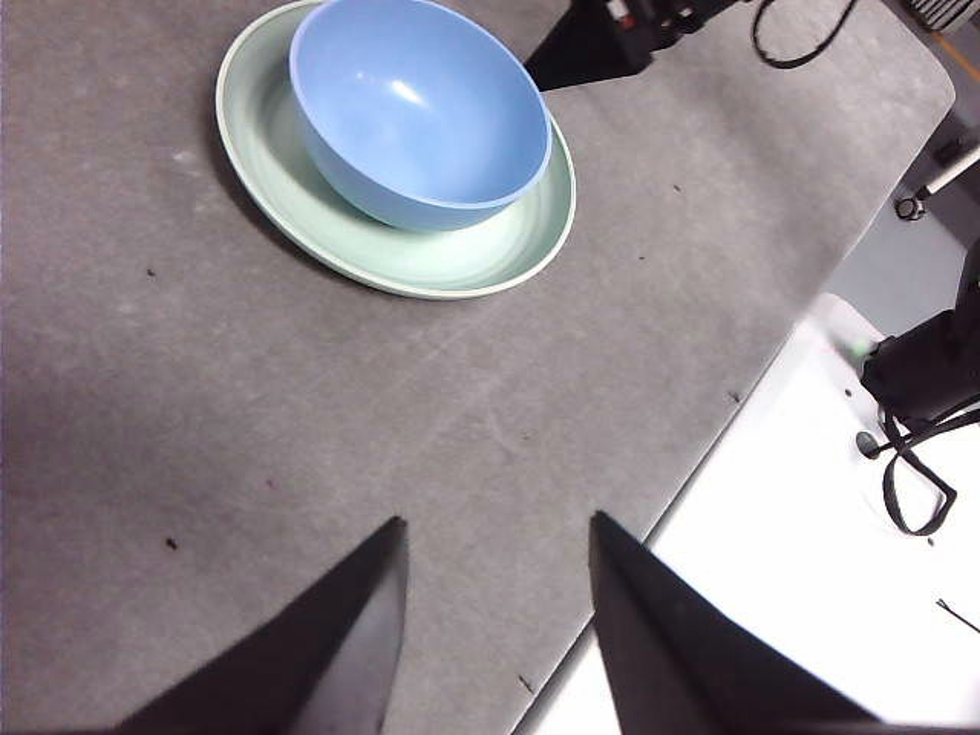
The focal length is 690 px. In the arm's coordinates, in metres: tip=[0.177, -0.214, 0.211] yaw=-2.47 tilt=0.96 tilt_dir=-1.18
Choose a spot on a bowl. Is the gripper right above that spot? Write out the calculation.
Bowl: pixel (415, 109)
Where the gripper would land: (332, 680)
Offset right in the image ≈ 0.007 m
Offset up in the image ≈ 0.305 m
Image right, in the arm's axes = (cos(yaw), sin(yaw)) = (cos(-2.47), sin(-2.47)) = (-0.783, -0.622)
Image up, in the arm's axes = (-sin(yaw), cos(yaw)) = (0.622, -0.783)
Move = offset right × image right + offset up × image up = 0.007 × (-0.783, -0.622) + 0.305 × (0.622, -0.783) = (0.184, -0.243) m
New position = tip + move = (0.177, -0.214) + (0.184, -0.243) = (0.361, -0.457) m
Length of the move = √(0.184² + (-0.243)²) = 0.305 m
Lined up (within 0.02 m)? 0.305 ≥ 0.02, so no
